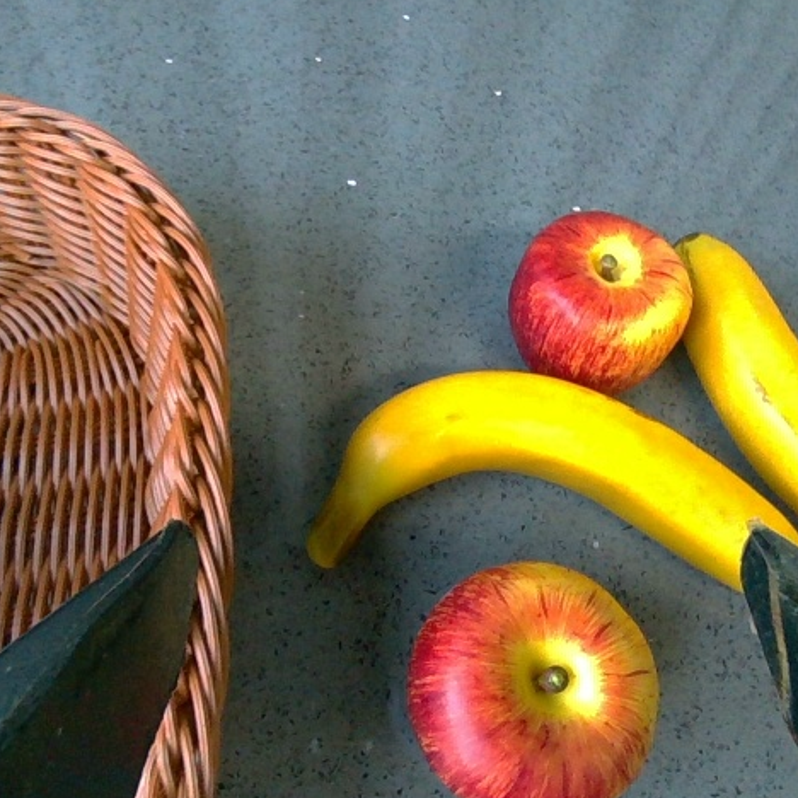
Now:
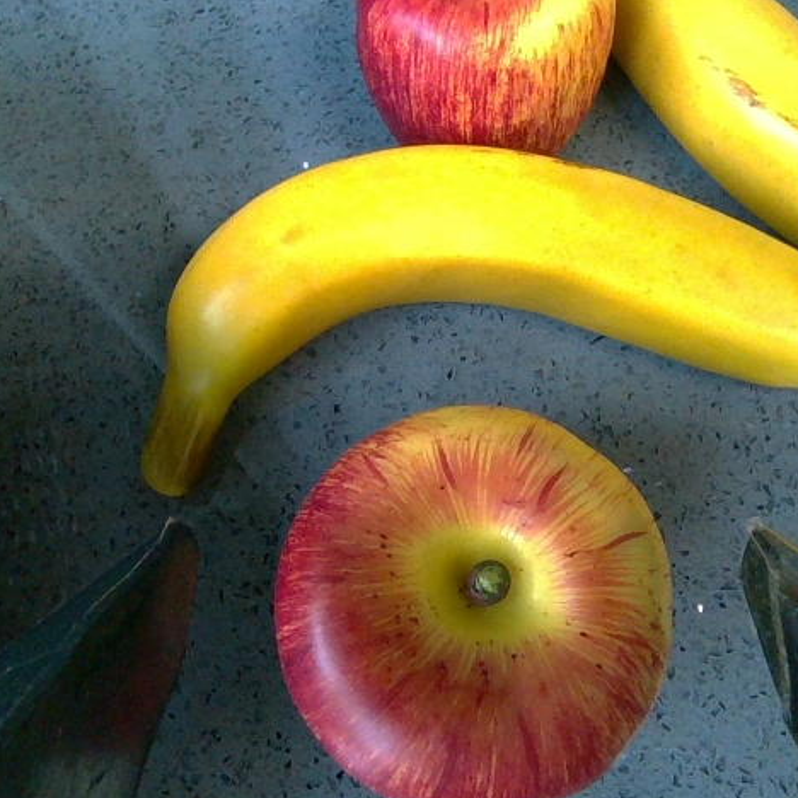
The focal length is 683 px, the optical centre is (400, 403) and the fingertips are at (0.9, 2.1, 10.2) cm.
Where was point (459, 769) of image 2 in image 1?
[523, 785]
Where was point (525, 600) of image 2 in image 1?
[575, 695]
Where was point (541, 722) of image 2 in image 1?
[574, 768]
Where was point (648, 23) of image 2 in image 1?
[706, 322]
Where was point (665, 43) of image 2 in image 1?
[714, 339]
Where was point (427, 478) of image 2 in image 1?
[531, 607]
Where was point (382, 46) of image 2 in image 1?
[536, 307]
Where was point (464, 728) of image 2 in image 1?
[532, 761]
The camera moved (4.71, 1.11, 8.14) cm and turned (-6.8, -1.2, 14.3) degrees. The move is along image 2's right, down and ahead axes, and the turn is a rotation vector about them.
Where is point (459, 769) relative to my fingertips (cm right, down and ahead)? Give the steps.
In image 1: (523, 785)
Lens distortion: small
Corrected for the turn = (523, 785) rotated by (6.8, 1.2, -14.3) degrees = (607, 646)
Disparity in x = 607 - 459 = 148 px
Pixels from centre = 607 - 400 = 207 px
Depth = (focal length · move right - pixels from centre · move ahead) / disparity = (683 · 4.71 - 207 · 8.14) / 148 = (3216.93 - 1684.98) / 148 = 1531.95 / 148 = 10.4 cm
Right of the camera = (x - centre x) · depth / focal length = (459 - 400) · 10.4 / 683 = 0.9 cm
Down from the camera = (y - centre y) · depth / focal length = (769 - 403) · 10.4 / 683 = 5.6 cm
From the fingertips = (right, down, depth) - fingertips = (0.9, 5.6, 10.4) - (0.9, 2.1, 10.2) = (0.0, 3.5, 0.2) cm
Between the fingers? no
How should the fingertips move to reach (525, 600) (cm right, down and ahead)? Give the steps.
In image 1: (575, 695)
Lens distortion: small
Corrected for the turn = (575, 695) rotated by (6.8, 1.2, -14.3) degrees = (638, 554)
Disparity in x = 638 - 525 = 113 px
Pixels from centre = 638 - 400 = 238 px
Depth = (focal length · move right - pixels from centre · move ahead) / disparity = (683 · 4.71 - 238 · 8.14) / 113 = (3216.93 - 1937.32) / 113 = 1279.61 / 113 = 11.3 cm
Right of the camera = (x - centre x) · depth / focal length = (525 - 400) · 11.3 / 683 = 2.1 cm
Down from the camera = (y - centre y) · depth / focal length = (600 - 403) · 11.3 / 683 = 3.3 cm
From the fingertips = (right, down, depth) - fingertips = (2.1, 3.3, 11.3) - (0.9, 2.1, 10.2) = (1.2, 1.2, 1.1) cm
Between the fingers? maybe
